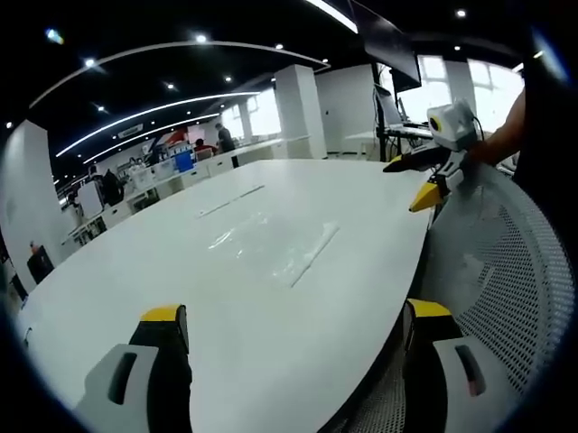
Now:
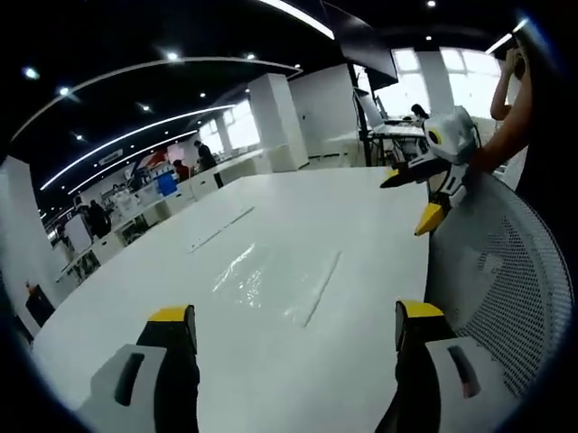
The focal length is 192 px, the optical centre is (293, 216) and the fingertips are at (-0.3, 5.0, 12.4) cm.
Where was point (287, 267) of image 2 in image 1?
[285, 235]
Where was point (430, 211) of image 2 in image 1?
[426, 189]
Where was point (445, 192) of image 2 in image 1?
[442, 174]
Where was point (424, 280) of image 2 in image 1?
[416, 261]
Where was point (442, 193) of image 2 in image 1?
[440, 175]
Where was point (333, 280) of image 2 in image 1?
[327, 249]
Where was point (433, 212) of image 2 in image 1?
[428, 189]
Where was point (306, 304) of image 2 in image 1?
[297, 268]
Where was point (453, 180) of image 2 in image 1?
[451, 165]
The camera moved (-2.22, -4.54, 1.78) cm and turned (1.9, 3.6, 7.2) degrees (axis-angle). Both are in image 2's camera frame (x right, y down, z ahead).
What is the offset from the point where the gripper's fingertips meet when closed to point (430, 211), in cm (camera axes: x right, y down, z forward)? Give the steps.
Match in image 1: (426, 189)
Lens distortion: too large to triangulate
Depth by eye ≈ 21.2 cm
Right of the camera ≈ 18.6 cm
Down from the camera ≈ -0.6 cm
From the fingertips = (right, down, depth) - fingertips = (18.6, -0.6, 21.2) - (-0.3, 5.0, 12.4) = (18.9, -5.6, 8.8) cm
Between the fingers? no
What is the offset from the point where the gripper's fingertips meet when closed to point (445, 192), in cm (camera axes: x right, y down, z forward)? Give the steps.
Match in image 1: (442, 174)
Lens distortion: too large to triangulate
Depth by eye ≈ 20.4 cm
Right of the camera ≈ 21.3 cm
Down from the camera ≈ -3.3 cm
From the fingertips = (right, down, depth) - fingertips = (21.3, -3.3, 20.4) - (-0.3, 5.0, 12.4) = (21.6, -8.3, 8.0) cm
Between the fingers? no
